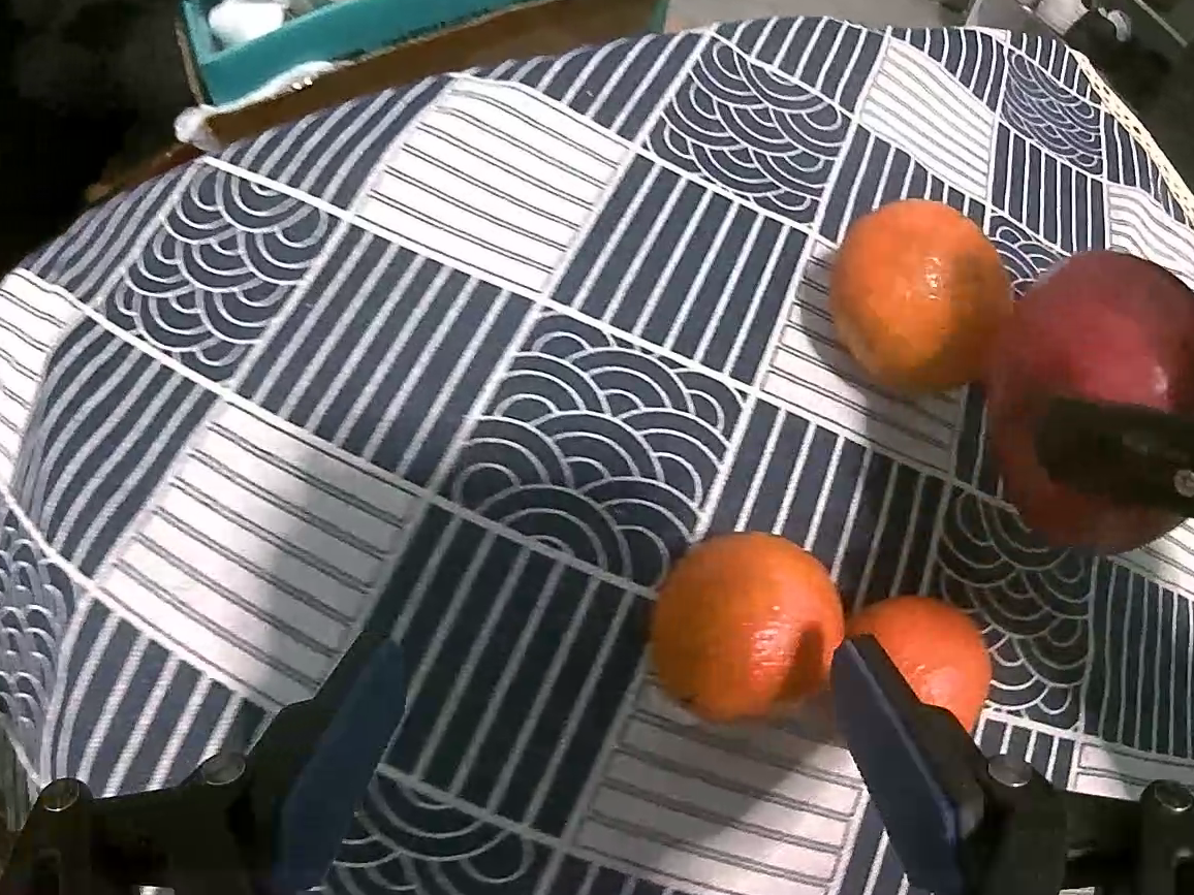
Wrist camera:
**Question:** With the gripper opened to 6 cm, will the large orange located at [748, 617] fit between the fingers?
**Answer:** yes

**Question:** what is distance of the red apple located at [1109, 328] to the camera
[cm] Just the number.
**Answer:** 10.2

